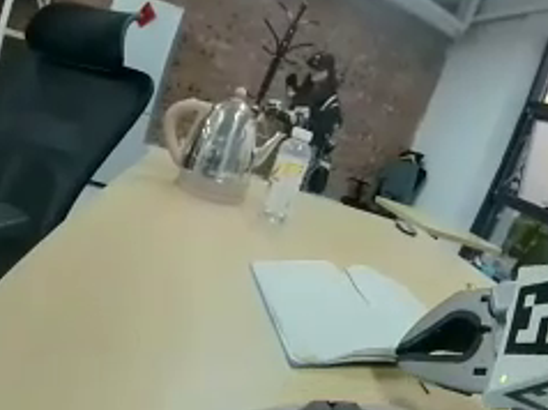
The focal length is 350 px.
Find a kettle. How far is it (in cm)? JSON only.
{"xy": [219, 153], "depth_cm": 68.7}
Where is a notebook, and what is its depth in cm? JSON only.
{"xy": [332, 314], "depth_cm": 42.5}
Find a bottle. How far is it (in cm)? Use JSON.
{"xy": [293, 157], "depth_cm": 67.5}
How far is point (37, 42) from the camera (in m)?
0.66
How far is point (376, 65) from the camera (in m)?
3.39
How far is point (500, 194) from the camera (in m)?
2.94
